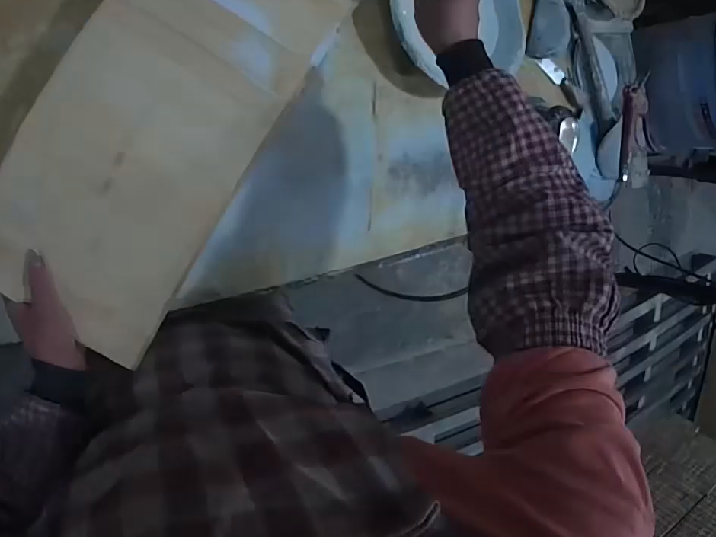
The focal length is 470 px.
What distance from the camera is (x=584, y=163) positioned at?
68.4 centimetres

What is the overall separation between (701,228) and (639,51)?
1522 millimetres

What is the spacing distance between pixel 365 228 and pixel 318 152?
10.9 centimetres

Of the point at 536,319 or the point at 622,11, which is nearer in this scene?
the point at 536,319

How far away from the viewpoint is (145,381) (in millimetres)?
375

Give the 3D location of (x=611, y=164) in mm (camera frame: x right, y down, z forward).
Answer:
(435, -161, 700)

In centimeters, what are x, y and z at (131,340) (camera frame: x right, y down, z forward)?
(-19.3, 6.7, 37.0)

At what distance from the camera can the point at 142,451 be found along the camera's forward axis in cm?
26.6

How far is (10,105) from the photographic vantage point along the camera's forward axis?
380mm

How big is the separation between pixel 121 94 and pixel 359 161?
29.9 cm

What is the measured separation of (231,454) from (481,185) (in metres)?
0.267

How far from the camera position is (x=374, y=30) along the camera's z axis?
1.737ft

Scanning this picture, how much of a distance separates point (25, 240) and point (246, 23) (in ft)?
0.863

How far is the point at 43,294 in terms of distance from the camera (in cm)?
32.8

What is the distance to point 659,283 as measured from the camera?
138.8 cm

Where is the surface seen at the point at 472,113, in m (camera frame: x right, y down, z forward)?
(0.095, -0.123, 0.359)

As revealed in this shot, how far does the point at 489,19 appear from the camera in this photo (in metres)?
0.543

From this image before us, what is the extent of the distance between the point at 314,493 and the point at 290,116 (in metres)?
0.411

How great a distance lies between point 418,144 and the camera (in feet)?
1.874
